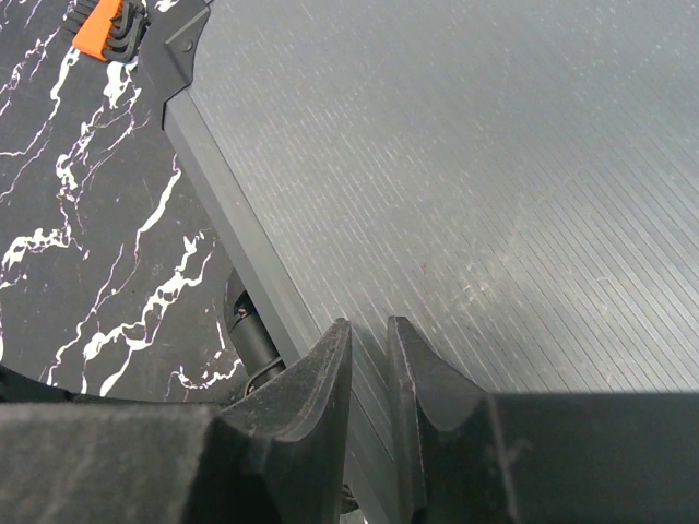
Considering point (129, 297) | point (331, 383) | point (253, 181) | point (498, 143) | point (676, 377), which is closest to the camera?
point (331, 383)

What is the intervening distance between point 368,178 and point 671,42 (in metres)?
0.102

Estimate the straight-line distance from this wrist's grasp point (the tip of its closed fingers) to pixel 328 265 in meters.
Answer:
0.028

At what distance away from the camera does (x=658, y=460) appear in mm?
30

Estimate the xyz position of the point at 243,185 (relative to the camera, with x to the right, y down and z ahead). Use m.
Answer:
(-0.040, -0.029, 0.180)

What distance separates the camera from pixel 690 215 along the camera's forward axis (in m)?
0.129

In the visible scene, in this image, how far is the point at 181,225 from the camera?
314mm

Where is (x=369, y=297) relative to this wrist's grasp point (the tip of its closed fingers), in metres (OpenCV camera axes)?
(0.000, -0.009, 0.008)

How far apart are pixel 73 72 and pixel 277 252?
0.306m

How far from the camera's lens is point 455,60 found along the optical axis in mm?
160

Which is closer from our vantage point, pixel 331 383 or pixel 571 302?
pixel 331 383

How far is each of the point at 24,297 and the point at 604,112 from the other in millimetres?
381

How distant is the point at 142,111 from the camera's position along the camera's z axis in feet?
1.118

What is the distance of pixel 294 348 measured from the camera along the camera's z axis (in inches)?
6.39

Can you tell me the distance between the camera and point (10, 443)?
3.3 cm

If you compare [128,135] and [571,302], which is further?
[128,135]

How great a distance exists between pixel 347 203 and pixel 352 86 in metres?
0.044

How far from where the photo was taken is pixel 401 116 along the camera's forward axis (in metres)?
0.163

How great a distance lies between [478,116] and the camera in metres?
0.154

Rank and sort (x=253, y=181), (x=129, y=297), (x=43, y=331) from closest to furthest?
(x=253, y=181)
(x=129, y=297)
(x=43, y=331)

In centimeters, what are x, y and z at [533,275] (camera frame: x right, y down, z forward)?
(5.6, 0.4, 14.0)

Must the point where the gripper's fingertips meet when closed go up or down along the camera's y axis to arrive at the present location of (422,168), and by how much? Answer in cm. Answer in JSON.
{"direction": "up", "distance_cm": 5.2}

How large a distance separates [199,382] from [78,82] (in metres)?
0.249

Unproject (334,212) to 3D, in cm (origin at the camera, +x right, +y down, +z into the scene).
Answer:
(-0.5, -1.7, 16.6)

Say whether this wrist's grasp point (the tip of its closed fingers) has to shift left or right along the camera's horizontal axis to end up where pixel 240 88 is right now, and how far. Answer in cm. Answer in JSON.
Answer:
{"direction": "left", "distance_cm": 4.9}

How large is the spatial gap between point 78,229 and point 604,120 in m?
0.337
